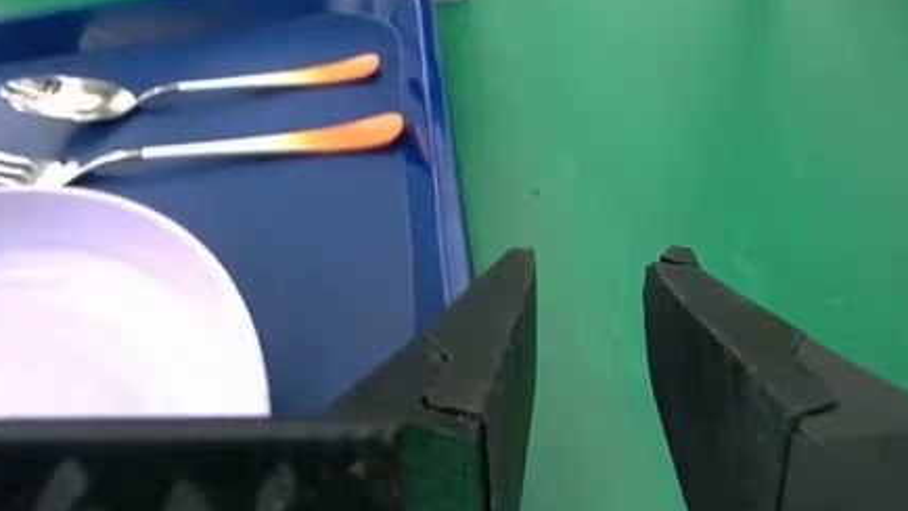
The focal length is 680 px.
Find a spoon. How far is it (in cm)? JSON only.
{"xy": [55, 97], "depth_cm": 34.9}
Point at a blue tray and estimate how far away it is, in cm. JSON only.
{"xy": [335, 237], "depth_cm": 27.0}
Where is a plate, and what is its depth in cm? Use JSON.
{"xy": [51, 308], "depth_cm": 25.1}
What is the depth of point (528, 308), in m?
0.085
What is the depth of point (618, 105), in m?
0.326
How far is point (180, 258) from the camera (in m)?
0.226
